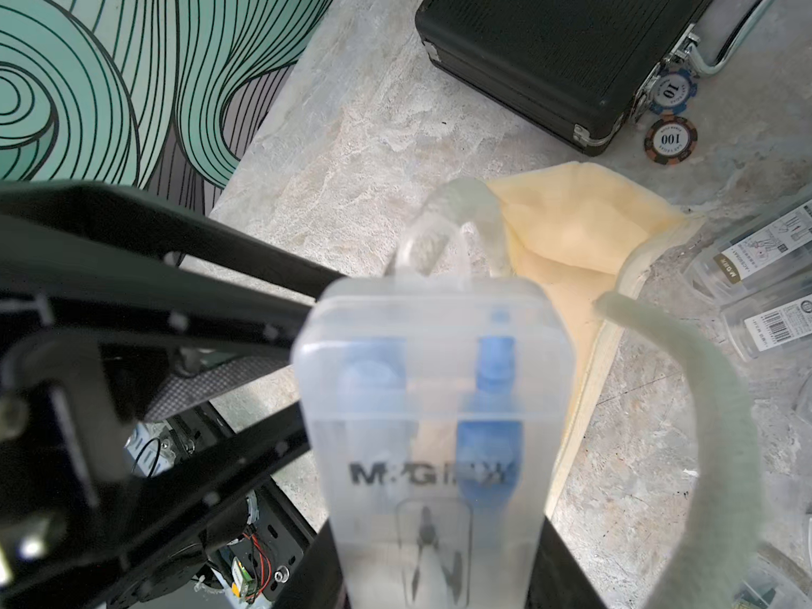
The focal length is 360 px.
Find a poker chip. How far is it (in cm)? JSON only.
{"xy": [671, 139], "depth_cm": 31.8}
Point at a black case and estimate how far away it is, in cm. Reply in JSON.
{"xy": [564, 59], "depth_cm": 29.0}
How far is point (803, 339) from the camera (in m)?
0.27
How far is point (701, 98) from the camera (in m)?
0.31
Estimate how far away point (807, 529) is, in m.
0.26
